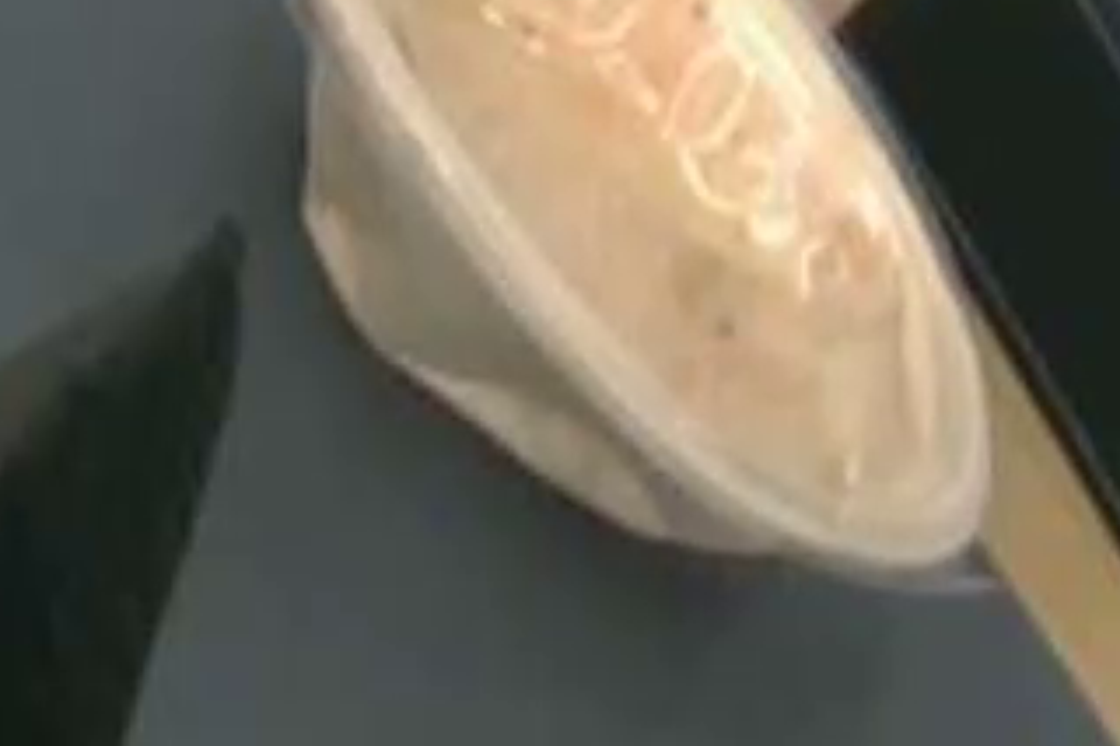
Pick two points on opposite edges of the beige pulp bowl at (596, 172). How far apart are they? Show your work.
Physical span ≈ 13.9 cm
Edges: (385, 353), (795, 3)
Apparent span = √((795 - 385)² + (353 - 3)²) = 539 px
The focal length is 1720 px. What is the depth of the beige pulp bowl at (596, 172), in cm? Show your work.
Distance from the camera = focal length · physical span / apparent span = 1720 · 13.9 / 539 = 44.4 cm
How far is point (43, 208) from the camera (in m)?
0.347
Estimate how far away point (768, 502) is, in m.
0.359
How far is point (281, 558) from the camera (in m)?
0.352
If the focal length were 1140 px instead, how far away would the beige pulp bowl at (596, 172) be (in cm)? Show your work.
Distance from the camera = focal length · physical span / apparent span = 1140 · 13.9 / 539 = 29.4 cm
